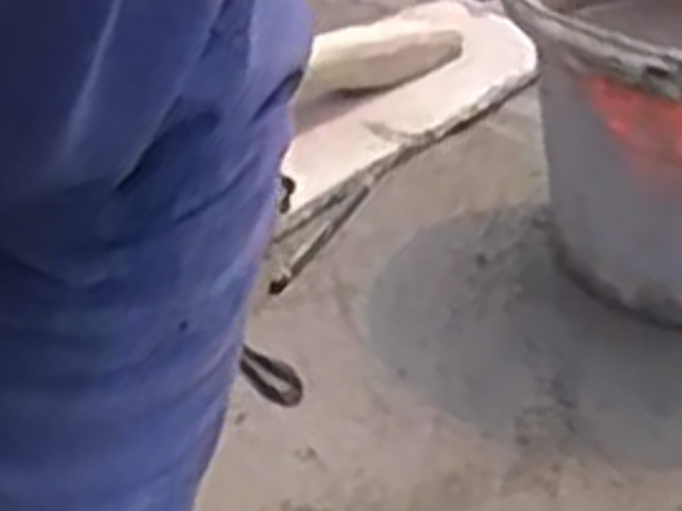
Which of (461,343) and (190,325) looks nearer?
(190,325)

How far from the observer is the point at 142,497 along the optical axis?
16.67 inches

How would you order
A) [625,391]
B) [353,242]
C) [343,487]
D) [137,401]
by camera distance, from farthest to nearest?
[353,242]
[625,391]
[343,487]
[137,401]

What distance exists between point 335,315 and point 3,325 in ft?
1.57

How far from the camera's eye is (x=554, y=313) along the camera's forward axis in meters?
0.89

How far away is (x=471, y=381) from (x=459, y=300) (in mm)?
77

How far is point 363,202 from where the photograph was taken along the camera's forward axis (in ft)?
3.17

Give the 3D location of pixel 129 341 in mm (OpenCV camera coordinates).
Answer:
(-49, 20, 395)

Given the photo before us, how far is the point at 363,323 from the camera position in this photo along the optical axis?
86.5 centimetres

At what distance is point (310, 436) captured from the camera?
0.78 m

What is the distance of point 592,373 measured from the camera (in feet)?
2.78

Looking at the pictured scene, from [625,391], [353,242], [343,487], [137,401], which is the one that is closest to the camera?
[137,401]

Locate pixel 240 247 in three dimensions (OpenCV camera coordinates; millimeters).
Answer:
(-25, -2, 411)

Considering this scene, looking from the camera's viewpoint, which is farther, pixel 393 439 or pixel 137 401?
pixel 393 439

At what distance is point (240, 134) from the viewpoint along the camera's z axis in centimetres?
38.2

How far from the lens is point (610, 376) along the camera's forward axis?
84.7 cm

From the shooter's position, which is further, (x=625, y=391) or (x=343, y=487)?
(x=625, y=391)

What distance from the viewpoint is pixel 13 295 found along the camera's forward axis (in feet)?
1.31

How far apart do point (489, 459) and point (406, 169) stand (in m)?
0.27

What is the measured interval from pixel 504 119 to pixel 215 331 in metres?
0.67

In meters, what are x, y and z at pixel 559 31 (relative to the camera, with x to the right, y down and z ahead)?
(0.106, -0.108, 0.810)

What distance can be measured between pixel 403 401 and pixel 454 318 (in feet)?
0.27

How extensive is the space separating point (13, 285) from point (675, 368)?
527mm
